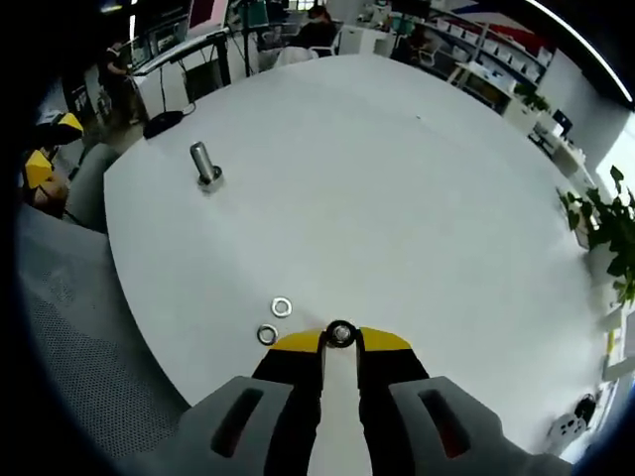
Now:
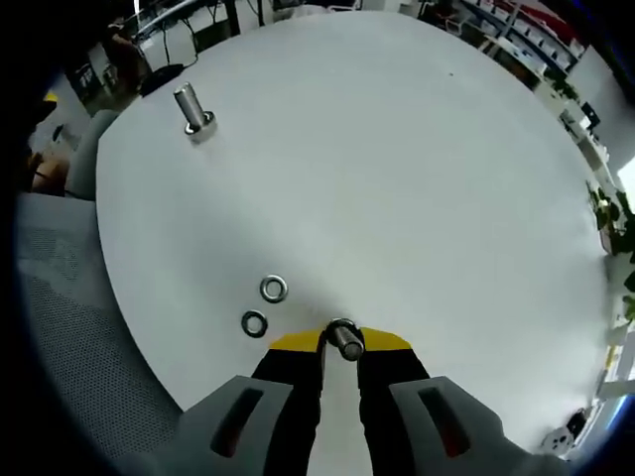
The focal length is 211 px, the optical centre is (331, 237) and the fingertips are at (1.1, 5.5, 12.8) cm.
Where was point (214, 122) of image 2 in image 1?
[222, 175]
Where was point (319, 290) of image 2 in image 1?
[321, 306]
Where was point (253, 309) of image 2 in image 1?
[265, 323]
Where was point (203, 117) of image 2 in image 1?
[213, 172]
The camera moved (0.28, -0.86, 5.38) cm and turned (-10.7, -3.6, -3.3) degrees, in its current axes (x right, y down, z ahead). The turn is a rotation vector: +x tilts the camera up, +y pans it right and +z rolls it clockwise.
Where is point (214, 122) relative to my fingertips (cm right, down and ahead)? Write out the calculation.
Match in image 1: (222, 175)
Lens distortion: too large to triangulate
Depth by eye ≈ 17.2 cm
Right of the camera ≈ -12.2 cm
Down from the camera ≈ -12.1 cm
Offset = (right, down, depth) - fingertips = (-12.2, -12.1, 17.2) - (1.1, 5.5, 12.8) = (-13.3, -17.6, 4.4) cm
Between the fingers? no
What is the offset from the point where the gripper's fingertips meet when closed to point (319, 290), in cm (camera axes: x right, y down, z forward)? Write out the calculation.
Match in image 1: (321, 306)
Lens distortion: too large to triangulate
Depth by eye ≈ 13.9 cm
Right of the camera = (x - centre x) · depth / focal length = (319 - 331) · 13.9 / 211 = -0.8 cm
Down from the camera = (y - centre y) · depth / focal length = (290 - 237) · 13.9 / 211 = 3.5 cm
Offset = (right, down, depth) - fingertips = (-0.8, 3.5, 13.9) - (1.1, 5.5, 12.8) = (-1.9, -2.0, 1.1) cm
Between the fingers? no
